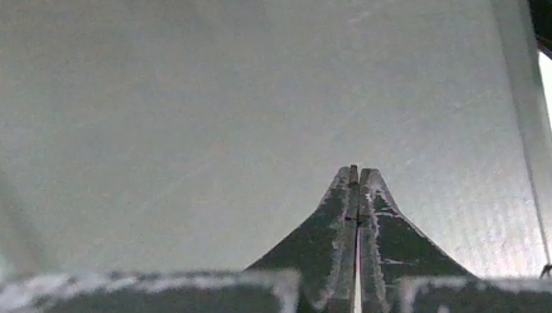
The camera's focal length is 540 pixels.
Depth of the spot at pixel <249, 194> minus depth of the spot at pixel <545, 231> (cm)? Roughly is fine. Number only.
-4

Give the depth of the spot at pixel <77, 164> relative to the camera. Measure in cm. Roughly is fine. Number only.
18

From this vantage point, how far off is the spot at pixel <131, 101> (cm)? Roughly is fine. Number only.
18

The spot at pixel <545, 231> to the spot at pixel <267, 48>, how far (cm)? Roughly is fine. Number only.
15

